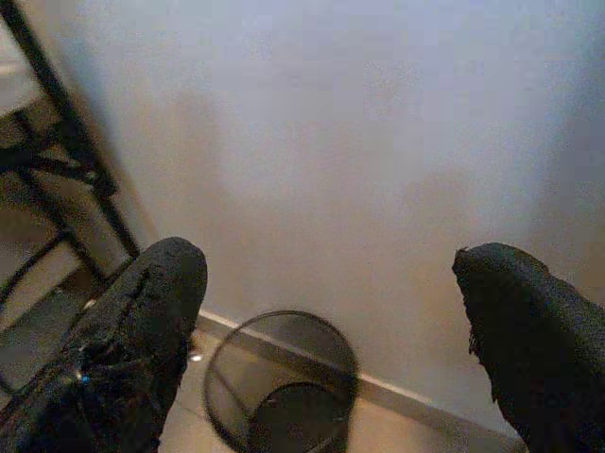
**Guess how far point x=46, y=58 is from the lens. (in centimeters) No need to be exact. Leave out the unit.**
51

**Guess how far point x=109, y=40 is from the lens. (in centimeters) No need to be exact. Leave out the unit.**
50

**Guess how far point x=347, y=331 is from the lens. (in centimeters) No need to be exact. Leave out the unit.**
67

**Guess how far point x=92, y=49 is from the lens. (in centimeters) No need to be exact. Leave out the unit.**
52

